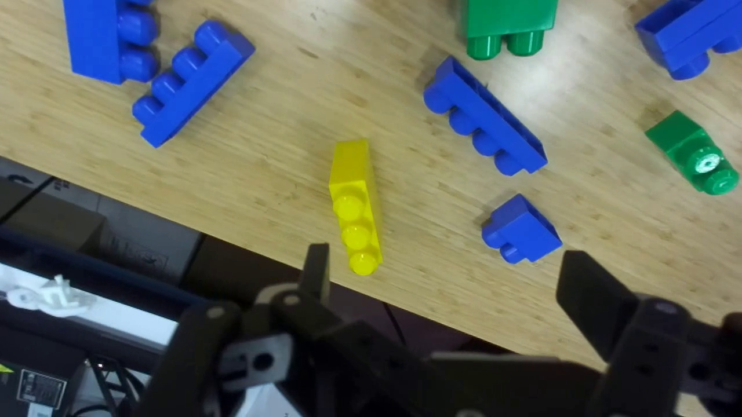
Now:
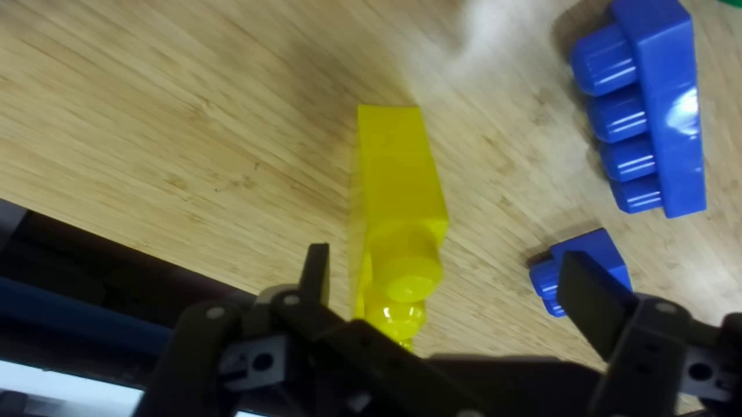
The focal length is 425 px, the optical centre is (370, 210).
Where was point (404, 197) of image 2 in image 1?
[345, 176]
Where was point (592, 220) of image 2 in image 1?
[508, 189]
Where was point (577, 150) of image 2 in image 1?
[468, 145]
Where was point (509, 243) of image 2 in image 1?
[462, 214]
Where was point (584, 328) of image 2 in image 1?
on the gripper
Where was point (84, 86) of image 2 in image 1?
[214, 158]
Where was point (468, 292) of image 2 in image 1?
[454, 258]
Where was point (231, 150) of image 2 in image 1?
[282, 179]
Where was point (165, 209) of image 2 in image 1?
[256, 219]
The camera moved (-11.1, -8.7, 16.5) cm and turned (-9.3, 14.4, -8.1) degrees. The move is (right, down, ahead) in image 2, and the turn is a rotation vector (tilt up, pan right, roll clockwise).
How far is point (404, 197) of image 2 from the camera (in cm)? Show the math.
In image 1: (345, 176)
Lens distortion: small
Without the rotation = (345, 176) rotated by (9.3, -14.4, 8.1) degrees = (242, 90)
Shift in x = 242 - 404 = -162 px
Pixels from centre = 242 - 370 = -128 px
Depth = (focal length × move right - pixels from centre × move ahead) / shift = (425 × (-11.1) - (-128) × 16.5) / (-162) = (-4717.5 - (-2112)) / (-162) = -2605.5 / (-162) = 16.1 cm
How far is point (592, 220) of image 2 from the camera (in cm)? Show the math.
In image 1: (508, 189)
Lens distortion: small
Without the rotation = (508, 189) rotated by (9.3, -14.4, 8.1) degrees = (404, 133)
Shift in x = 404 - 592 = -188 px
Pixels from centre = 404 - 370 = 34 px
Depth = (focal length × move right - pixels from centre × move ahead) / shift = (425 × (-11.1) - 34 × 16.5) / (-188) = (-4717.5 - 561) / (-188) = -5278.5 / (-188) = 28.1 cm
